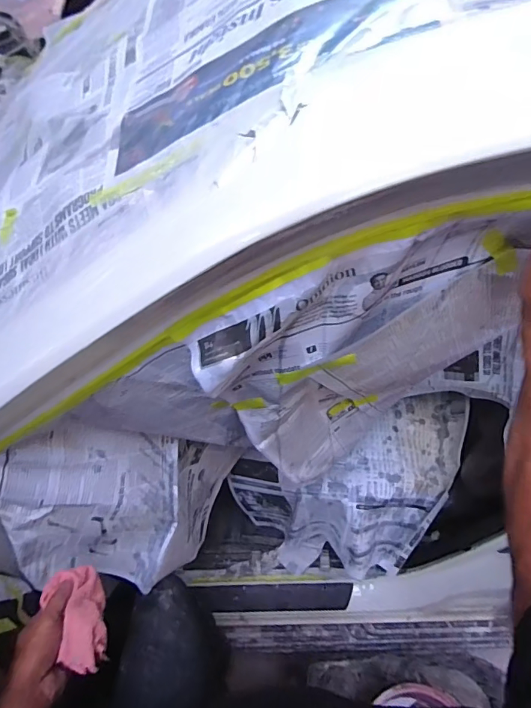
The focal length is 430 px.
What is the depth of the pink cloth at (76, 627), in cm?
54.5
